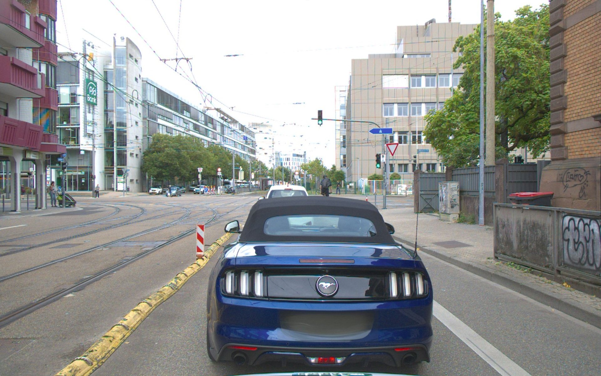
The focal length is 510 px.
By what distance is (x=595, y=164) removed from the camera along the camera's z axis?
1083cm

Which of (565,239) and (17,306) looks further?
(565,239)

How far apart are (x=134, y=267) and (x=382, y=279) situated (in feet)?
22.6

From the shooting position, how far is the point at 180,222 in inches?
807

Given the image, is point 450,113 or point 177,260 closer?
point 177,260

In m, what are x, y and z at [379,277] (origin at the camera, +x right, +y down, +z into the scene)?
(0.53, 0.63, 3.61)

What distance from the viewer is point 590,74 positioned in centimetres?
1116

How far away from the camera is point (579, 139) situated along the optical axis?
11.6 m

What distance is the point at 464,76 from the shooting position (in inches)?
1368

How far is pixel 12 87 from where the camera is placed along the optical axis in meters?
25.4

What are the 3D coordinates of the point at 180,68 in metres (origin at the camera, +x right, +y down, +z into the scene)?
(-4.31, -3.84, 17.50)

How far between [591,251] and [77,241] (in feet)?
40.3

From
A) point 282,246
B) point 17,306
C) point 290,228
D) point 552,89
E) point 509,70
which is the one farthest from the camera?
point 509,70

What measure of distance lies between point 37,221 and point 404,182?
5823 centimetres

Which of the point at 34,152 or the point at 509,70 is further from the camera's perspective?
the point at 34,152

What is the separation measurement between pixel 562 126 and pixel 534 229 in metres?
4.88

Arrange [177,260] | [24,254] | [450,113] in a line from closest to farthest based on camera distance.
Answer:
[177,260], [24,254], [450,113]

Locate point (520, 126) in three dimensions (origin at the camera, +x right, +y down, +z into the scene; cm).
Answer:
(1268, -327, 2986)

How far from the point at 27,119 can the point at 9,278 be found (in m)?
24.8

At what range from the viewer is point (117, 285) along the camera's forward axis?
25.0 ft

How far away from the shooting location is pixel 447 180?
1932 centimetres

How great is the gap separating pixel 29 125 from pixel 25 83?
7.19ft

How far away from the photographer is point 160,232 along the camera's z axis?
16.3 metres
